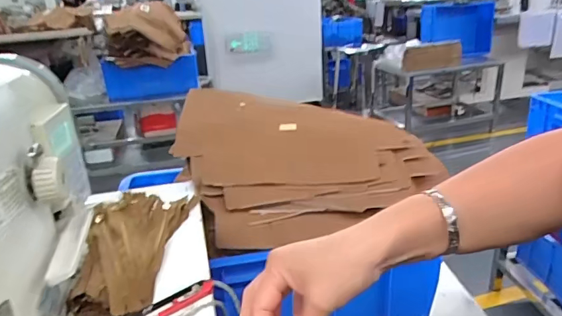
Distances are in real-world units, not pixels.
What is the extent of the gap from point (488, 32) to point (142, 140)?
84.49 inches

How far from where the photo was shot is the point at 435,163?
688 millimetres

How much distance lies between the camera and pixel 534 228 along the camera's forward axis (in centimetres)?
37.1

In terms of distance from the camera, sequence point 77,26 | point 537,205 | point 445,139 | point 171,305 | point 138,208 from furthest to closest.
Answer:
point 445,139, point 77,26, point 138,208, point 171,305, point 537,205

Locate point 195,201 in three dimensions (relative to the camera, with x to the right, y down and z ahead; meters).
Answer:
(-0.117, 0.060, 0.607)

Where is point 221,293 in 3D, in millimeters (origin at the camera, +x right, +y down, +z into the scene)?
(-62, 140, 456)

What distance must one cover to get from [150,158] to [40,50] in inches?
32.79

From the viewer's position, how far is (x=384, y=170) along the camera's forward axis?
2.146ft

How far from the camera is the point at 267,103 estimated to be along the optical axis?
74.2 cm

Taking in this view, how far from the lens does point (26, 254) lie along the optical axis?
36.3cm

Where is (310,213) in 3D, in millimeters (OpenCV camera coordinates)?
(44, 83, 658)

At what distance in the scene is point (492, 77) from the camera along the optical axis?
2590 millimetres

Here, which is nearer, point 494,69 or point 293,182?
point 293,182

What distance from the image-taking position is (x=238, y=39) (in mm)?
2596

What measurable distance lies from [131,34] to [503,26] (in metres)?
2.068

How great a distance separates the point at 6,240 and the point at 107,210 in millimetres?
226

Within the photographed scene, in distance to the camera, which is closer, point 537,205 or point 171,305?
point 537,205

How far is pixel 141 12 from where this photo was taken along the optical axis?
196.3 centimetres

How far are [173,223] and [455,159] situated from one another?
2.096m

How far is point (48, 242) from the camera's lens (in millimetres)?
430

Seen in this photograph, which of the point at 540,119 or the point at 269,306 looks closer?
the point at 269,306

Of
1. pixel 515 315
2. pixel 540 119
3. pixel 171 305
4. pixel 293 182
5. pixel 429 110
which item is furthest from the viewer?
pixel 429 110

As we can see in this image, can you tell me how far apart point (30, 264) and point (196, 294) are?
0.144 metres
